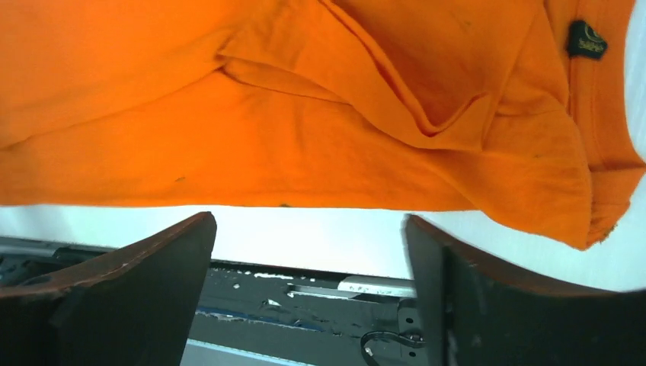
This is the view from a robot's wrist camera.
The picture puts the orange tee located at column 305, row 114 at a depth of two hundred twenty-nine millimetres.
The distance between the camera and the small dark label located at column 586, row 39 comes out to one hundred sixty millimetres.
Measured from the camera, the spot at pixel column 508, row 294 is sixty-four millimetres away.
